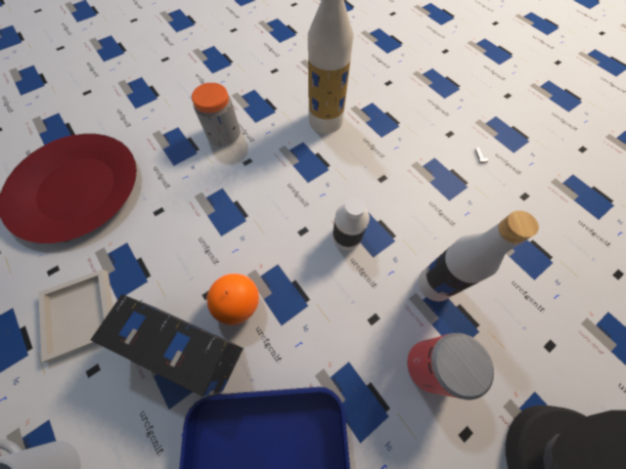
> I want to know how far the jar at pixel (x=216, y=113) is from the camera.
Its depth is about 21.7 inches.
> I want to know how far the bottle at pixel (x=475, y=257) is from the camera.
Its depth is about 13.9 inches.
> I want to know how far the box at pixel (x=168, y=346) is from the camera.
Its depth is about 14.8 inches.
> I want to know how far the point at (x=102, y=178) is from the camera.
Its depth is about 23.2 inches.
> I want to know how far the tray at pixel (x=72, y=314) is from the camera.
Its depth is about 19.0 inches.
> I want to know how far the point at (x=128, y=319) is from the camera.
Its depth is about 15.4 inches.
